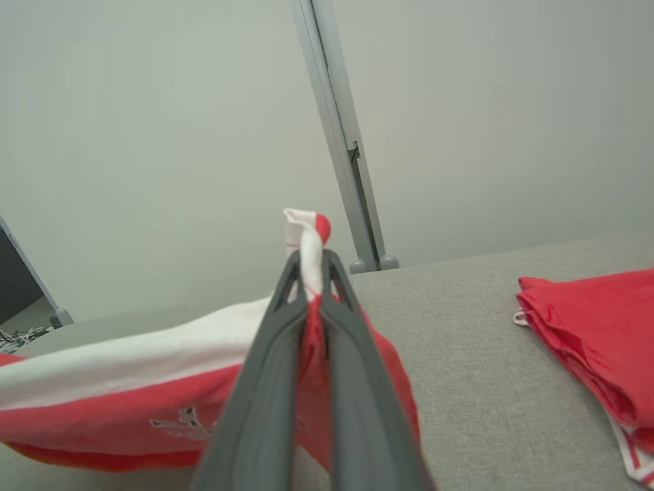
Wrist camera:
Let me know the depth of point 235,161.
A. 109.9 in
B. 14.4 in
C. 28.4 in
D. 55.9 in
C
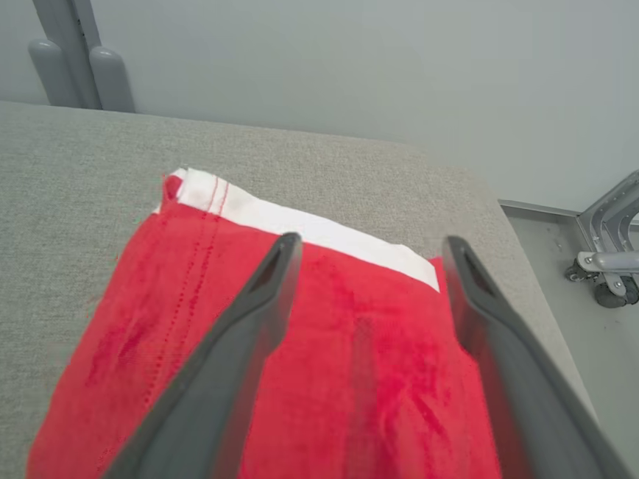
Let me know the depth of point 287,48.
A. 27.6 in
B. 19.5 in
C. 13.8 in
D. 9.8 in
B
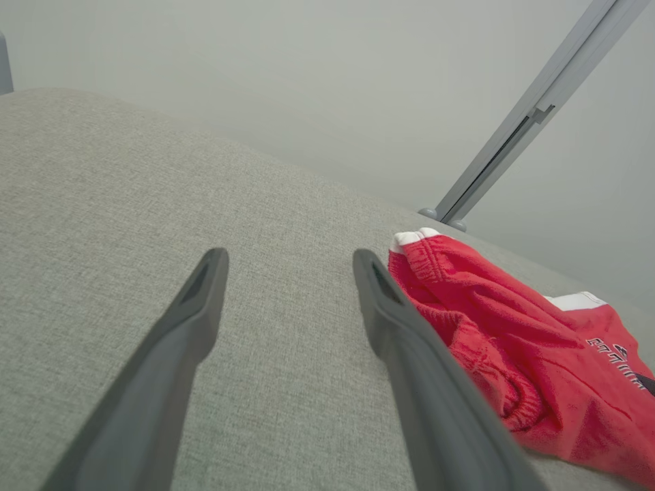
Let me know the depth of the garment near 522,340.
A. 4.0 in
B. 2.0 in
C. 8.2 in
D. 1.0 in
C
